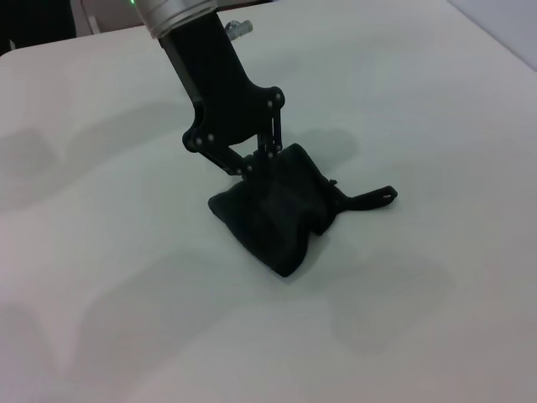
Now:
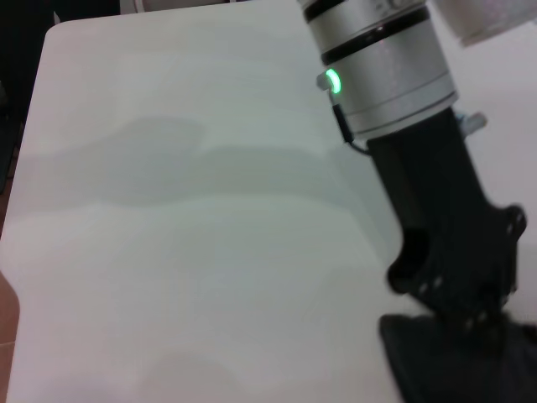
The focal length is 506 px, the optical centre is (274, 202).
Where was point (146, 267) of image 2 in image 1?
[112, 284]
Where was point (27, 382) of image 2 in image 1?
out of view
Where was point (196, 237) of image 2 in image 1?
[160, 250]
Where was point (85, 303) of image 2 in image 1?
[54, 325]
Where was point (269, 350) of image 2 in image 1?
[237, 351]
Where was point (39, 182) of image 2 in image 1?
out of view
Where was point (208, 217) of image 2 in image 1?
[171, 230]
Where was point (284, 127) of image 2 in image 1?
hidden
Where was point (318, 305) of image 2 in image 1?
[281, 303]
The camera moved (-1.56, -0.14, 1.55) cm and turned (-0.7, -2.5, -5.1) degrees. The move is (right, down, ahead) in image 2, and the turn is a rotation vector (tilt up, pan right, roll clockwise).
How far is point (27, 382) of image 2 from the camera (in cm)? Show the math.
Match in image 1: out of view, so can't triangulate
Depth by eye ≈ 32.6 cm
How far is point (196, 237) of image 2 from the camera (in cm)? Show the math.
Match in image 1: (160, 250)
Lens distortion: small
With the camera's turn undone = (160, 250) rotated by (0.7, 2.5, 5.1) degrees = (180, 234)
Disparity in x = 180 − 196 = -16 px
Pixels from centre = 180 − 274 = -94 px
Depth = (focal length × move right − pixels from centre × move ahead) ÷ disparity = (506 × (-1.56) − (-94) × 1.55) ÷ (-16) = (-789.36 − (-145.7)) ÷ (-16) = -643.66 ÷ (-16) = 40.2 cm
